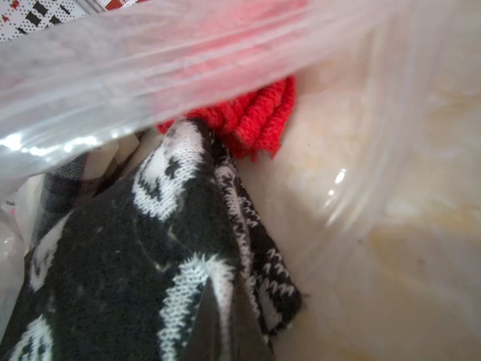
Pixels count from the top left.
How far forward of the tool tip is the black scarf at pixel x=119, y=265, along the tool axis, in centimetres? It's 2.0 cm.
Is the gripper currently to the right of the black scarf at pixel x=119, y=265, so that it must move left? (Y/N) Y
